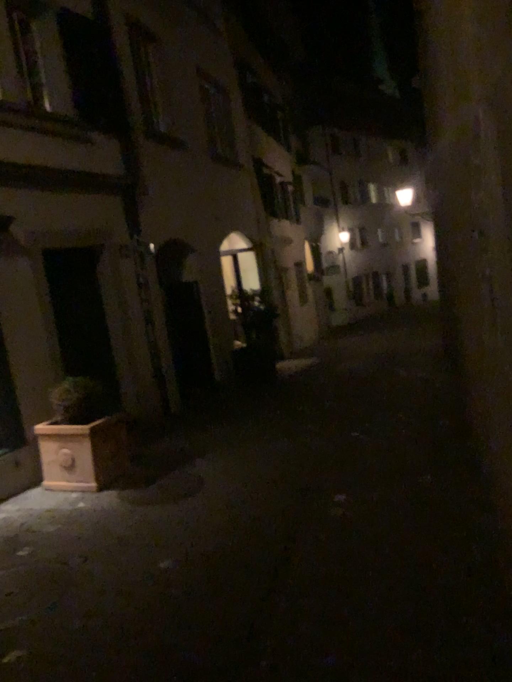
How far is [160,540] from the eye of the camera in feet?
12.2

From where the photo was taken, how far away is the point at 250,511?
13.2ft

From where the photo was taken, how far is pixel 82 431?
15.6 feet

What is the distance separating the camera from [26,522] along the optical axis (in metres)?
4.28

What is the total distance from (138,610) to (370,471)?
2202mm

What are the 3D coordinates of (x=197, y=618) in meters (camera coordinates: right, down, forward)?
(-0.28, 1.38, 2.78)

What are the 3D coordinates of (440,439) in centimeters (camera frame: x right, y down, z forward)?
(160, 92, 495)

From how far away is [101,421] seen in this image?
490 cm

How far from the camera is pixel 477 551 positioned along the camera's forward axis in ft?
9.75

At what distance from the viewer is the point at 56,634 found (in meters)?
2.80

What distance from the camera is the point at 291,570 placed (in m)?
3.14

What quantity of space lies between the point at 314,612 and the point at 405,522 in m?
1.02

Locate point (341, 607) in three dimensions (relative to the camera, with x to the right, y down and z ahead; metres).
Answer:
(0.41, 1.30, 2.71)

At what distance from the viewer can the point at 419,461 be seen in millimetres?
4527
